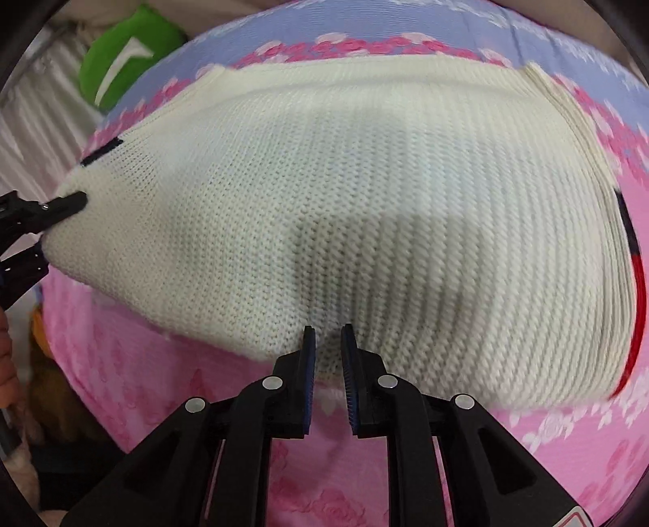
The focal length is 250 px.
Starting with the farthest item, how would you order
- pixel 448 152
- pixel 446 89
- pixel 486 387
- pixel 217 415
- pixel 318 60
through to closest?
pixel 318 60 → pixel 446 89 → pixel 448 152 → pixel 486 387 → pixel 217 415

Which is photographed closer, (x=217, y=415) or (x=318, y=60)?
(x=217, y=415)

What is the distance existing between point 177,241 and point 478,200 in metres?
0.183

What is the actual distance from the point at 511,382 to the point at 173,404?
0.743 feet

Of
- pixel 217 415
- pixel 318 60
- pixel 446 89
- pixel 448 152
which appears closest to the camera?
pixel 217 415

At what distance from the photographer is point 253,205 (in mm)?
137

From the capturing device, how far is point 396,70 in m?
0.166

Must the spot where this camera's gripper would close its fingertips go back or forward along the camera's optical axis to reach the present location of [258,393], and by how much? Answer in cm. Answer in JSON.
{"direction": "back", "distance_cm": 5.8}

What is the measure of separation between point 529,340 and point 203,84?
36.8cm

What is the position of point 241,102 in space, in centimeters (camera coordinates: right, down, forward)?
(-7.4, -15.1, 17.6)

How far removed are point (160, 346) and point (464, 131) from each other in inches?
10.65

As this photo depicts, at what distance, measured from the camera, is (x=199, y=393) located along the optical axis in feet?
0.484

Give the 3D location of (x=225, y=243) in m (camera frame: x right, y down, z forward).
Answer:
(-0.058, -0.017, 0.136)

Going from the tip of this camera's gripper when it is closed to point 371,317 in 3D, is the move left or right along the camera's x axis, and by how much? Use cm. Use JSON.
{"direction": "right", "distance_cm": 2.0}

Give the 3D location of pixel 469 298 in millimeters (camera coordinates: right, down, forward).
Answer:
(66, 12, 102)

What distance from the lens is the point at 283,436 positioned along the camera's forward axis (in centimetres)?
6.5

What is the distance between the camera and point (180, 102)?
194 mm

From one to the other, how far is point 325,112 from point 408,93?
65 millimetres

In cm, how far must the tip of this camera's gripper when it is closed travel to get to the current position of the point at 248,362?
5.6

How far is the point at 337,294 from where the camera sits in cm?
12.2

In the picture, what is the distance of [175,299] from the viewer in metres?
0.142

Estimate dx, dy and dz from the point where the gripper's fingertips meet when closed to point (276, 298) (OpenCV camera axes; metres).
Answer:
(-0.027, -0.023, 0.002)

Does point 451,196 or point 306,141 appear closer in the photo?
point 451,196

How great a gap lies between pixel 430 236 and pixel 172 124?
0.249 metres

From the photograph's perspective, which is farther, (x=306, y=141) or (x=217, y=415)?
(x=306, y=141)

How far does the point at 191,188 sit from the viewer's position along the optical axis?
0.493ft

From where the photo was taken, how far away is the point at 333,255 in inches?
4.78
